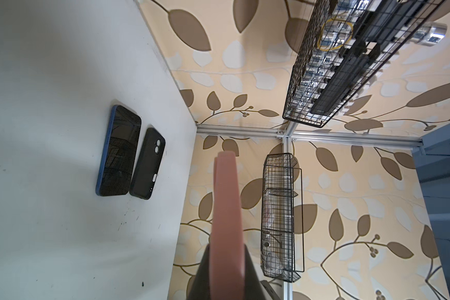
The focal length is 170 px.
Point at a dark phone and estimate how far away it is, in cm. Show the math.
Location: (124, 125)
Opposite edges: (111, 195), (127, 109)
Size in pixels = √((127 − 111)² + (195 − 109)²) = 87 px
Actual size ≈ 14.8 cm
Depth = focal length × actual size / size in pixels = 170 × 14.8 / 87 = 28.9 cm
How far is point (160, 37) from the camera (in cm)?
43.7
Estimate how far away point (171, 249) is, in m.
0.59
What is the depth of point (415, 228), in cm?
64.4
